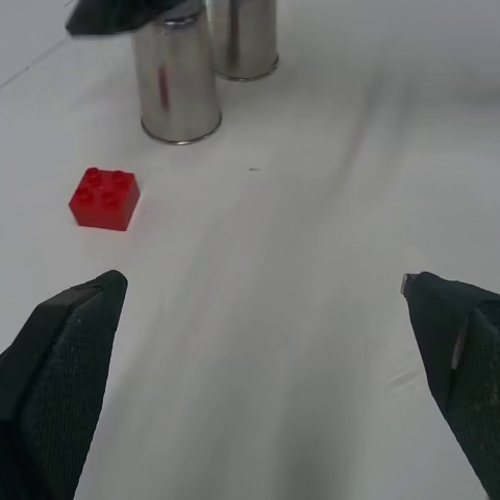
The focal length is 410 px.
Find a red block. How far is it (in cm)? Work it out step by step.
Location: (103, 197)
Edges: (73, 194), (137, 203)
Apparent span = √((137 - 73)² + (203 - 194)²) = 65 px
Physical span ≈ 3.7 cm
Depth = focal length · physical span / apparent span = 410 · 3.7 / 65 = 23.3 cm
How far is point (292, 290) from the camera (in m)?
0.224
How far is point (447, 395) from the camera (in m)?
0.082
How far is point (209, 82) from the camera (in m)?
0.279
